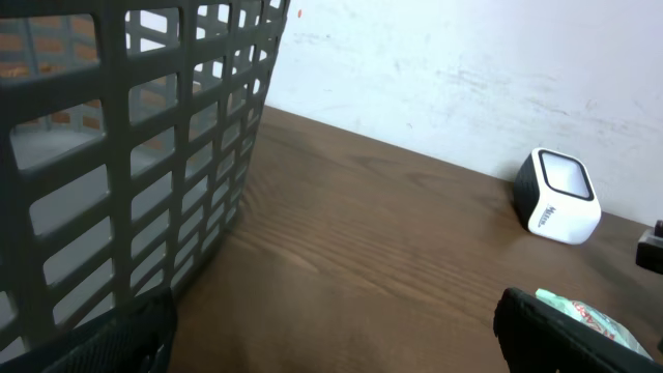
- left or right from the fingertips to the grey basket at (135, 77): left
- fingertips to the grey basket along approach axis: 4.1 cm
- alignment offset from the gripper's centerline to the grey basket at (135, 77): 6.3 cm left / 5.7 cm up
